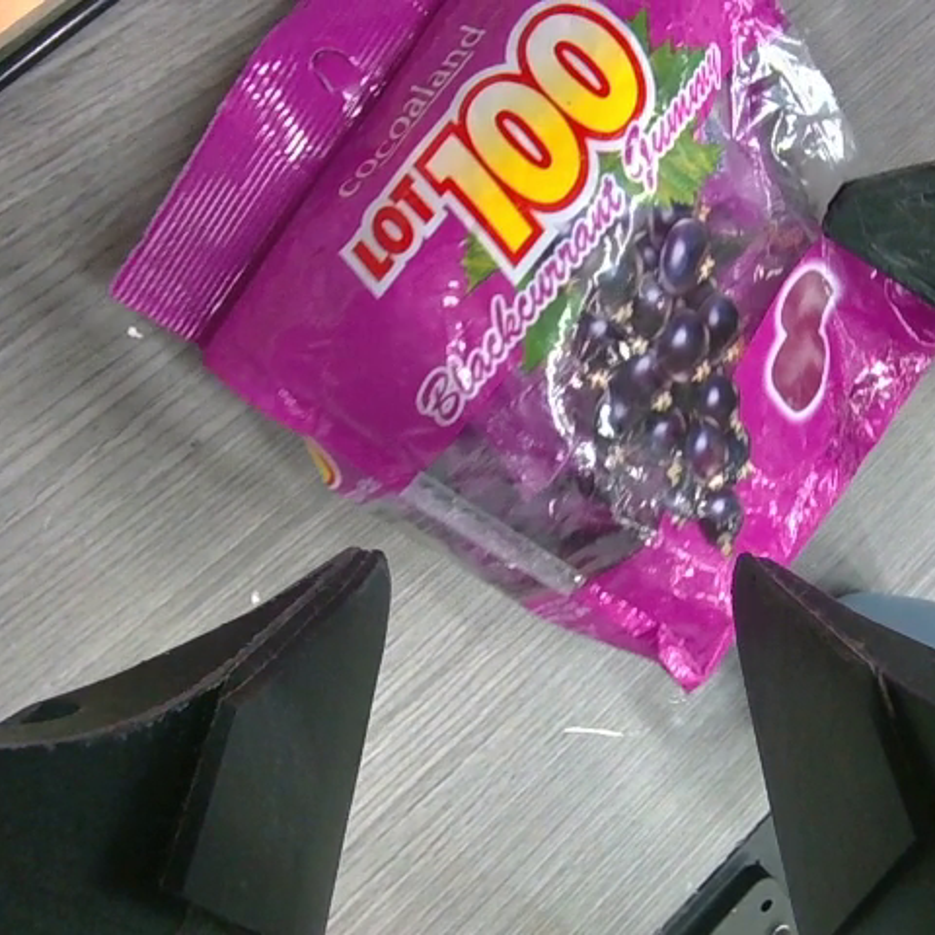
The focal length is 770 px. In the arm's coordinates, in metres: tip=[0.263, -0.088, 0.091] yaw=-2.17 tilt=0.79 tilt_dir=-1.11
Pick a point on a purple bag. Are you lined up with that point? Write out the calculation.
Purple bag: at (536, 291)
Spot straight below the gripper: (517, 539)
Offset right in the image ~ 0.003 m
Offset up in the image ~ 0.053 m
Image right, in the arm's axes = (cos(yaw), sin(yaw)) = (cos(-2.17), sin(-2.17)) = (-0.564, -0.826)
Image up, in the arm's axes = (-sin(yaw), cos(yaw)) = (0.826, -0.564)
Move = offset right * image right + offset up * image up = 0.003 * (-0.564, -0.826) + 0.053 * (0.826, -0.564) = (0.042, -0.032) m
Goal = tip + move = (0.263, -0.088) + (0.042, -0.032) = (0.305, -0.120) m
Distance to move = sqrt(0.042**2 + (-0.032)**2) = 0.053 m
Lined up (within 0.02 m)? 0.053 >= 0.02, so no
